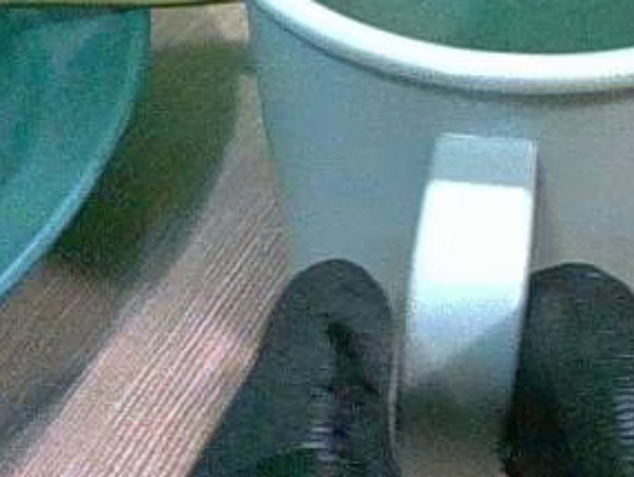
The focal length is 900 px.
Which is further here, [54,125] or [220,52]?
[220,52]

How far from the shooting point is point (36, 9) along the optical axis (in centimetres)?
20.0

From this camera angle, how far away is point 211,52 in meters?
0.224

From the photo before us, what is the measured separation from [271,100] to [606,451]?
75mm

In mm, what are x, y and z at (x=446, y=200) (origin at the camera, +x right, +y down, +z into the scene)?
(13, -4, 91)

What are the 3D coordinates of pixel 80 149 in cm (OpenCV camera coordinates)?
(-4.3, -1.6, 16.6)

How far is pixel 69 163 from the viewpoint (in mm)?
165

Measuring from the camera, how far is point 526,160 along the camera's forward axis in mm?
97

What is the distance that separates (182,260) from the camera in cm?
18.0

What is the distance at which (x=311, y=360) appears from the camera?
76 millimetres

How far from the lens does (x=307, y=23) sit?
0.102 m

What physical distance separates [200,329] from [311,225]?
4.1cm

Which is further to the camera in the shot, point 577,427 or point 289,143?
point 289,143

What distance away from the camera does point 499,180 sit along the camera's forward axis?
9.3 centimetres

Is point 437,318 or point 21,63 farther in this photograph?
point 21,63

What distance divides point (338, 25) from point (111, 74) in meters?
0.088

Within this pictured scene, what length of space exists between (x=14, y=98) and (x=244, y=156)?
0.171 feet
